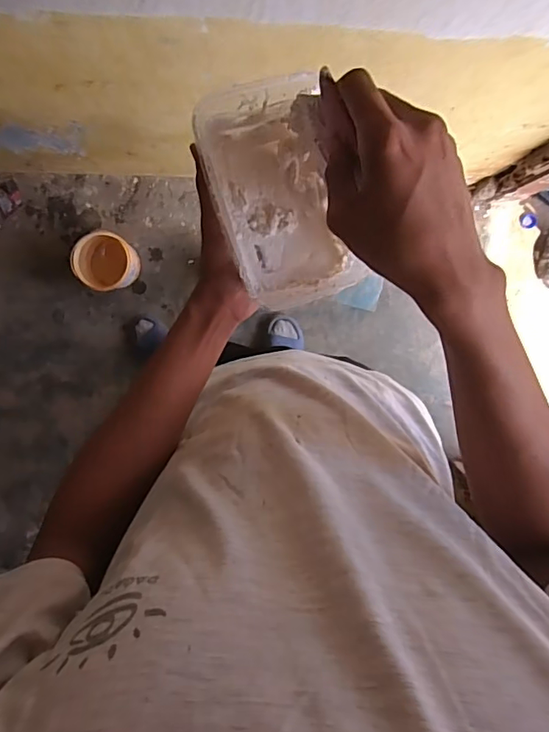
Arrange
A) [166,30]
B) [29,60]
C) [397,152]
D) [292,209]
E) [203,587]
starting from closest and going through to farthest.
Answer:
1. [203,587]
2. [397,152]
3. [292,209]
4. [166,30]
5. [29,60]

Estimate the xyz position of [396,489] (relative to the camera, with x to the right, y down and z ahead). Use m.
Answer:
(0.084, 0.086, 0.347)

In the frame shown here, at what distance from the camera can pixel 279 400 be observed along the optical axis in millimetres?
437

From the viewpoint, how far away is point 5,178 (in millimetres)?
1385

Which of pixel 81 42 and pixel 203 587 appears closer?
pixel 203 587

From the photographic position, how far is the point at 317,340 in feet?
4.87

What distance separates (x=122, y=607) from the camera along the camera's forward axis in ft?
0.78

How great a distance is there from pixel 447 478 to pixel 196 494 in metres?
0.25

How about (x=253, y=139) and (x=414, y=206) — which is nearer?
(x=414, y=206)

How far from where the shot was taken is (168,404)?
421 mm

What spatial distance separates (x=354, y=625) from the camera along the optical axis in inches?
8.97

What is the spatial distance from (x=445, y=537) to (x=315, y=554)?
0.284ft

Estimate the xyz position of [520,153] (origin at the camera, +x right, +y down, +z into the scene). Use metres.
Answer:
(0.547, -0.479, 1.136)

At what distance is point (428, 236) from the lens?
293 mm

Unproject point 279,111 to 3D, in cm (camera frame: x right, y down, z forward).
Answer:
(0.3, -21.6, 40.9)

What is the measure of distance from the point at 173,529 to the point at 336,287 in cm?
23.3

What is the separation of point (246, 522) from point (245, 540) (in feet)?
0.06

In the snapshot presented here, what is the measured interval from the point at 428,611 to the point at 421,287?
17.8 centimetres

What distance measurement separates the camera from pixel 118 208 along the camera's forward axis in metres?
1.42

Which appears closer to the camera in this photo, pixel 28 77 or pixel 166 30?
pixel 166 30

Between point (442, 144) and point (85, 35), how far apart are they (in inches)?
25.05

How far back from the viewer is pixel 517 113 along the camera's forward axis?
924 millimetres

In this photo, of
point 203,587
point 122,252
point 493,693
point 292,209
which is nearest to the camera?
point 493,693
